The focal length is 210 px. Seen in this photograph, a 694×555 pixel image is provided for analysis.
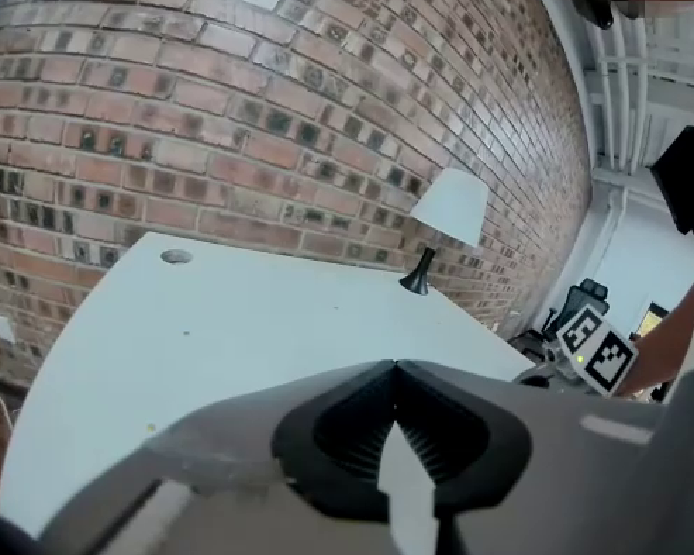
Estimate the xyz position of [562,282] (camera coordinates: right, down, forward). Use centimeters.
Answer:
(296.6, 15.8, 207.2)

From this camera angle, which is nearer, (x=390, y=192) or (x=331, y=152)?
(x=331, y=152)

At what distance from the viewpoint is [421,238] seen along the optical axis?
701 millimetres

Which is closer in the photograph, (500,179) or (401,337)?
(401,337)

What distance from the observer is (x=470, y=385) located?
75 millimetres

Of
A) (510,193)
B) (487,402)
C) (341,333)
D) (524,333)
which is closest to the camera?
(487,402)

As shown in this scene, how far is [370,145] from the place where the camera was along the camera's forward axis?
18.85 inches

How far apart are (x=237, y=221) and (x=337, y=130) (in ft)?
1.020

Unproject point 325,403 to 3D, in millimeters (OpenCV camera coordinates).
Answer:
(-9, 44, 72)

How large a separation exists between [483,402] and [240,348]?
26.2 cm

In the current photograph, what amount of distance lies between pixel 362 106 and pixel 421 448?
23.47 inches

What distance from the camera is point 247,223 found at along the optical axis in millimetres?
472

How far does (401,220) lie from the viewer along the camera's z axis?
2.071 ft

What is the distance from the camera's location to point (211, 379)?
20.0cm

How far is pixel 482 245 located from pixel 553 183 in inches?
36.19

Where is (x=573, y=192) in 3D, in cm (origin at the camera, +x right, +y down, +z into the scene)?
(210.6, -76.8, 121.1)

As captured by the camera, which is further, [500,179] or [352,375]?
[500,179]

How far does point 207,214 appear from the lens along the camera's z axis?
16.85 inches

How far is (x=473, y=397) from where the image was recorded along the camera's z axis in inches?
2.59

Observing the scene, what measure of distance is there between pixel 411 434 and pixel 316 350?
21.2cm

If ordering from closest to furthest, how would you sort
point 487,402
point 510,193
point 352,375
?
point 487,402
point 352,375
point 510,193

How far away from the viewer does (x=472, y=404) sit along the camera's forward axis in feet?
0.204

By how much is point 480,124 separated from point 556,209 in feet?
4.401
